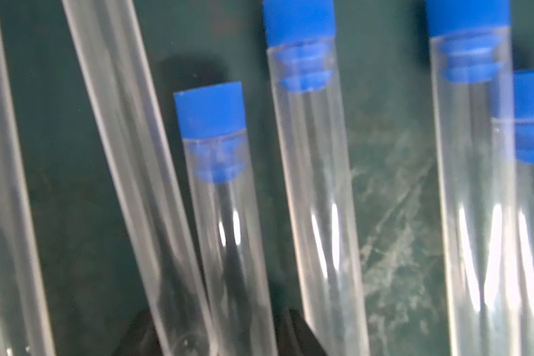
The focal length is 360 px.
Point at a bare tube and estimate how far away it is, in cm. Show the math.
Pixel: (148, 212)
Opposite edges: (91, 106), (154, 88)
Apparent span = √((154 − 91)² + (106 − 88)²) = 66 px
Real span ≈ 1.5 cm
Depth = focal length × real span / apparent span = 360 × 1.5 / 66 = 8.2 cm
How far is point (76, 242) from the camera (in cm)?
8.9
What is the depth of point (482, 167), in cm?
8.7
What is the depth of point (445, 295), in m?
0.092
